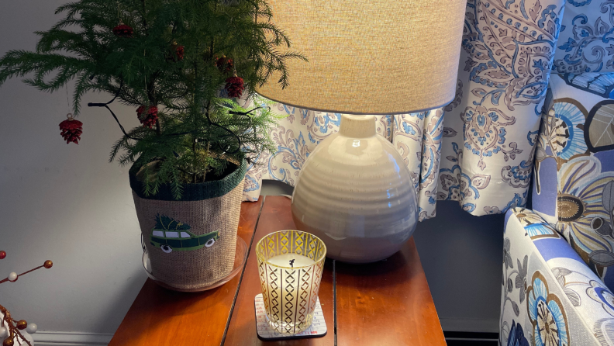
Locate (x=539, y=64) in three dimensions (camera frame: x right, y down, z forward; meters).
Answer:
(0.52, -0.24, 0.94)

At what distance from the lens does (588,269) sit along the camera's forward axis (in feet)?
2.55

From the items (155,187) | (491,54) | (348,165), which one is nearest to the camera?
(155,187)

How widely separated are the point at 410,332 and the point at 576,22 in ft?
2.75

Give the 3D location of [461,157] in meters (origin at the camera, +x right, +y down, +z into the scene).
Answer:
(0.42, -0.04, 1.14)

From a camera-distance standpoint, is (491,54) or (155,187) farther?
(491,54)

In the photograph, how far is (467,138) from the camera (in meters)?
1.07

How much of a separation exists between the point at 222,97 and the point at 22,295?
3.13 feet

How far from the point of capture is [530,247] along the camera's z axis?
868mm

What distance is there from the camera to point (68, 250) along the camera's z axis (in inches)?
47.3

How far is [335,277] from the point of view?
841mm

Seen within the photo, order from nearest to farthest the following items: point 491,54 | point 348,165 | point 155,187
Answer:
point 155,187, point 348,165, point 491,54

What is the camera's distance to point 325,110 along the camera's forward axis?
26.4 inches

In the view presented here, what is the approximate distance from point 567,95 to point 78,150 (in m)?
1.19

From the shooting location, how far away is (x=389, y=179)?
31.1 inches

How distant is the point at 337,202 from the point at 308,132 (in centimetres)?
35

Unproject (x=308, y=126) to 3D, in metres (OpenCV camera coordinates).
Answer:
(0.01, -0.12, 1.09)

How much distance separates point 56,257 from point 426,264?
113 cm

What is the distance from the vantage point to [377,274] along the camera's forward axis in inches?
33.6

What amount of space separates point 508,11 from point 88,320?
4.71 ft

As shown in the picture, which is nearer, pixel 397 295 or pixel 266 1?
pixel 266 1

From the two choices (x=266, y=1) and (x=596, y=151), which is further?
(x=596, y=151)

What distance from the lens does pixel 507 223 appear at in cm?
98
